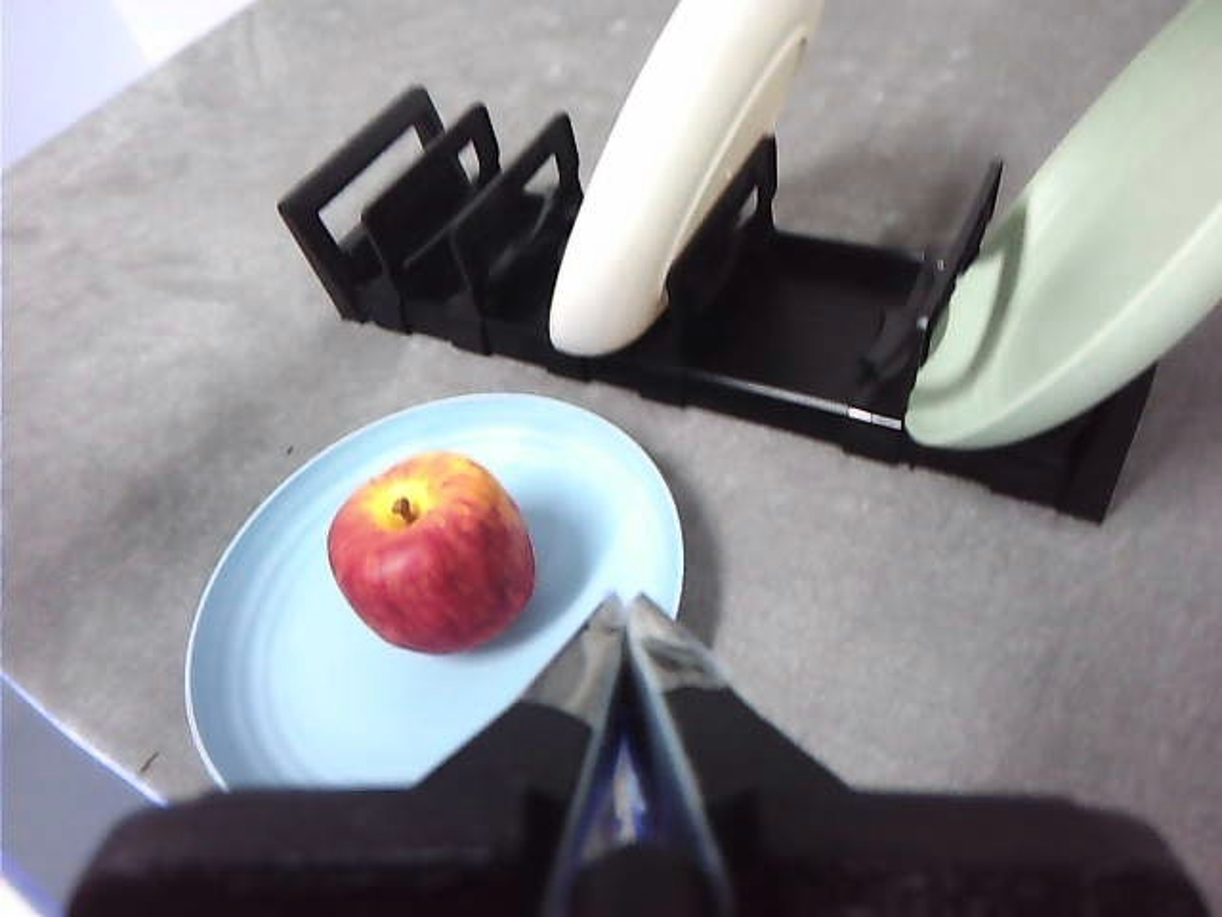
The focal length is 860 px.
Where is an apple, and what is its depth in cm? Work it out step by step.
Position in the image: (430, 554)
Opposite edges: (380, 476), (489, 639)
Size in the image = sqrt((489 - 380)^2 + (639 - 476)^2) = 196 px
Real size ≈ 7.3 cm
Depth = focal length * real size / size in the image = 860 * 7.3 / 196 = 32.0 cm
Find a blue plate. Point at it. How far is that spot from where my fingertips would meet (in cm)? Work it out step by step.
Where the fingertips would meet: pixel (625, 622), depth ≈ 13.4 cm
Blue plate: pixel (298, 696), depth ≈ 34.2 cm
Ahead = object depth - fingertip depth = 34.2 - 13.4 = 20.8 cm
Right of the fingertips ≈ -12.9 cm
Down from the fingertips ≈ 6.9 cm
Total distance = sqrt(ahead^2 + right^2 + down^2) = sqrt(20.8^2 + (-12.9)^2 + 6.9^2) = 25.4 cm
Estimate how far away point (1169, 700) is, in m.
0.284
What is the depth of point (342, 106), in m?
0.670
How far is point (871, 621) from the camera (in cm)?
32.2
